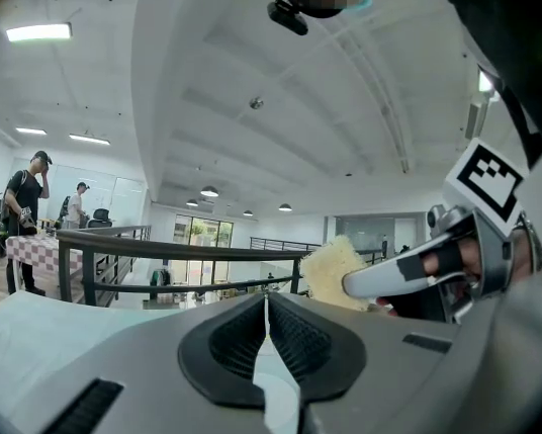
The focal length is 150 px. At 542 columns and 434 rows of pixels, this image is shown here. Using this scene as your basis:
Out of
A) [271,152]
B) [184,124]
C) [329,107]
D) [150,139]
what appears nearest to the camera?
[150,139]

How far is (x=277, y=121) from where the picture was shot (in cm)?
292.7

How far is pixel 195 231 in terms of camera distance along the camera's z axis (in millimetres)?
5480

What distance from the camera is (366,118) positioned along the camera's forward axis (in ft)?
7.929

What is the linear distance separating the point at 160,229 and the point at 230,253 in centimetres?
550.3

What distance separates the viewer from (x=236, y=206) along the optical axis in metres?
6.333

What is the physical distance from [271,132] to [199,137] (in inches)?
68.99

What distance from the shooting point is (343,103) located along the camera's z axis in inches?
87.68

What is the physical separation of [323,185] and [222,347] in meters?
5.886

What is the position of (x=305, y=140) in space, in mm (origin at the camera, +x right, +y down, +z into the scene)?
(846, -1860, 3418)

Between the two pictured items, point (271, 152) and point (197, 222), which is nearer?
point (271, 152)

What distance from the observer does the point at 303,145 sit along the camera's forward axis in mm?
3615

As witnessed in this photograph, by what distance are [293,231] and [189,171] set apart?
444.2cm

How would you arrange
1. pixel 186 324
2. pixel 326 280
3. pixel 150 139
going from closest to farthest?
1. pixel 186 324
2. pixel 326 280
3. pixel 150 139

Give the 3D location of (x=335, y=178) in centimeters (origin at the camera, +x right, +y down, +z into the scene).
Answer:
(233.2, -140.5, 522.6)

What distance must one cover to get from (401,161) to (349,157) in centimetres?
154.7

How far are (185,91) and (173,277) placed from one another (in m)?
6.110

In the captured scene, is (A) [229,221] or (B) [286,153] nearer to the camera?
(B) [286,153]

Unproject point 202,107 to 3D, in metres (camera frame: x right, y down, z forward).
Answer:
(-1.328, -2.172, 2.477)

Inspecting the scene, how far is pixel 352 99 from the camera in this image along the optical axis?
2078 millimetres

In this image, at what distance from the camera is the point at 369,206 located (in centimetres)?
450.0

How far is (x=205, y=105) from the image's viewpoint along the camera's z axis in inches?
96.12
